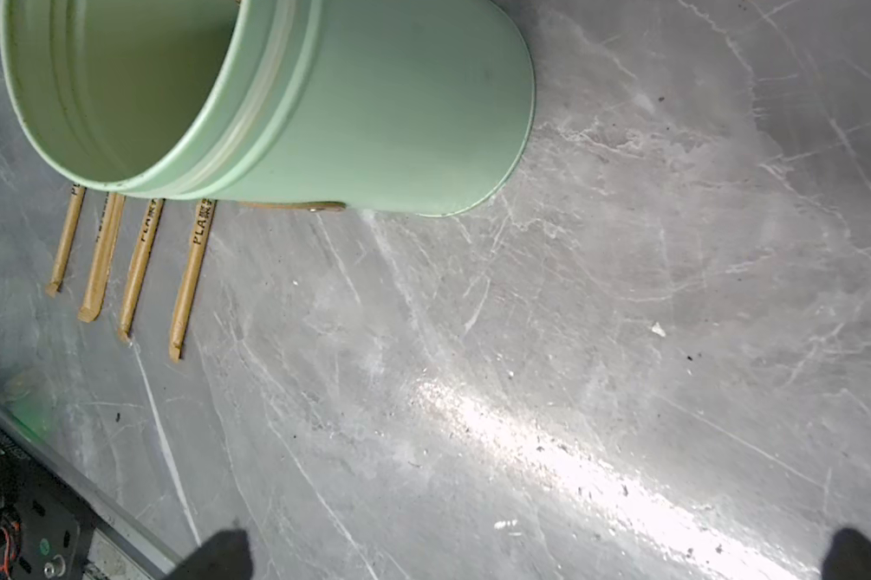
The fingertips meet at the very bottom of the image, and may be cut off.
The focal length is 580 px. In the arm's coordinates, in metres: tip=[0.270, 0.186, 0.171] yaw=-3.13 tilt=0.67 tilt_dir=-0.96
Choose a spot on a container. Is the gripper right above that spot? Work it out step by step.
Container: pixel (350, 87)
Where the gripper would land: (676, 392)
Error right in the image ≈ -0.066 m
Error up in the image ≈ 0.092 m
Image right, in the arm's axes = (cos(yaw), sin(yaw)) = (cos(-3.13), sin(-3.13)) = (-1.000, -0.012)
Image up, in the arm's axes = (-sin(yaw), cos(yaw)) = (0.012, -1.000)
Move = error right × image right + error up × image up = -0.066 × (-1.000, -0.012) + 0.092 × (0.012, -1.000) = (0.067, -0.091) m
Goal = tip + move = (0.270, 0.186) + (0.067, -0.091) = (0.337, 0.095) m
Distance to move = √(0.067² + (-0.091)²) = 0.113 m
Lined up (within 0.02 m)? 0.113 ≥ 0.02, so no
